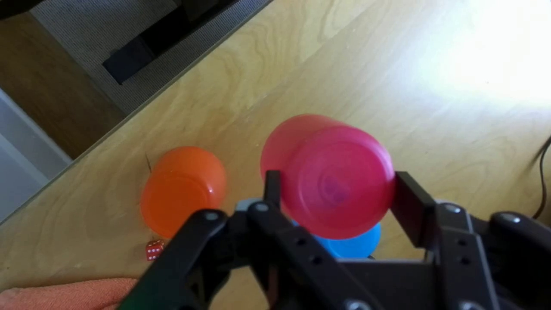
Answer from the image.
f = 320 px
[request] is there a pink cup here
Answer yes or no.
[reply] Yes
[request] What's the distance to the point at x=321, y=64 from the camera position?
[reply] Approximately 0.332 meters
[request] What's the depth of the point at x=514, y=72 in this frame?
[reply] Approximately 0.369 meters
